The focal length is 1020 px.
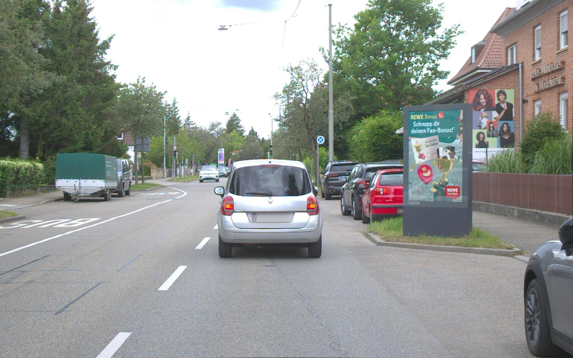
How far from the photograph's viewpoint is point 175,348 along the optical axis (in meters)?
8.31

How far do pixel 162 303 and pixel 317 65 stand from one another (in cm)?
5151

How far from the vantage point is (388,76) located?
64.1 metres

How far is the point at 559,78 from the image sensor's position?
1597 inches

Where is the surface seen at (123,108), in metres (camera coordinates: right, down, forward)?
(-10.62, -4.42, 67.55)

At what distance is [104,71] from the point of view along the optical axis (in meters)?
63.8

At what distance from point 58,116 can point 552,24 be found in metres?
33.3

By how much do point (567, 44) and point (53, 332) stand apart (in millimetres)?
33685

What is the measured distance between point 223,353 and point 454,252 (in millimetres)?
10244

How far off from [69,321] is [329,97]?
167 feet

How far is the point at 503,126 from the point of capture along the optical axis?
44633 mm

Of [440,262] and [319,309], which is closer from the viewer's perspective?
[319,309]

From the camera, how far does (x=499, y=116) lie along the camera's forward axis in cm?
4464

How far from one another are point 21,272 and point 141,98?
5351 cm

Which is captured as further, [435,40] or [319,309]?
[435,40]

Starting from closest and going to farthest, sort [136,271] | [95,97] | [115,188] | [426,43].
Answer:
[136,271]
[115,188]
[426,43]
[95,97]

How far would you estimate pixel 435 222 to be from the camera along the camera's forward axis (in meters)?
19.4

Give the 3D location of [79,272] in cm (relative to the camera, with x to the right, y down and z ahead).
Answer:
(-285, 134, 1420)

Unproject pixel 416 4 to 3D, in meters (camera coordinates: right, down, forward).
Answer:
(8.47, -10.87, 65.58)

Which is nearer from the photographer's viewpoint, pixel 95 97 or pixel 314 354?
pixel 314 354

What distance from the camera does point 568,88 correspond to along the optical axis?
39.2 metres

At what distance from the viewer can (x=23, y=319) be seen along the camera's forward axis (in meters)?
9.90

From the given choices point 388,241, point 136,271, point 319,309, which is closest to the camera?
point 319,309
